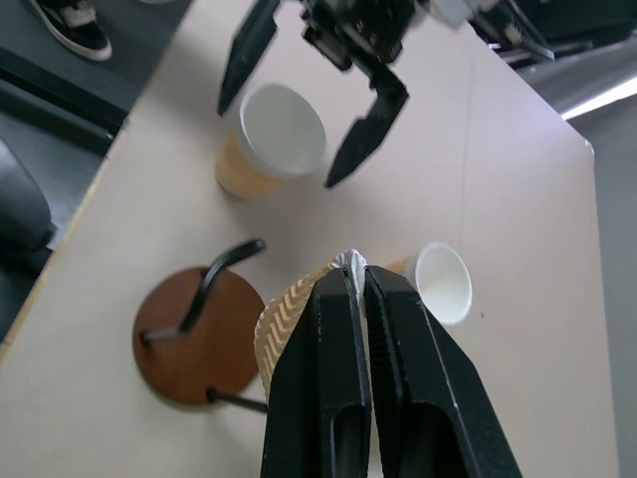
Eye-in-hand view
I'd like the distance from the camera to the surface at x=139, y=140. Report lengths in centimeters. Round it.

32 cm

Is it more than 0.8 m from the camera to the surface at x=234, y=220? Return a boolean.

false

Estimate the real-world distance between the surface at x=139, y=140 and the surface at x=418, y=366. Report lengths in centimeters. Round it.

32 cm

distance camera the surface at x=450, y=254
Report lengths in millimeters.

371 mm

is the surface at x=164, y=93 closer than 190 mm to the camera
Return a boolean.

false

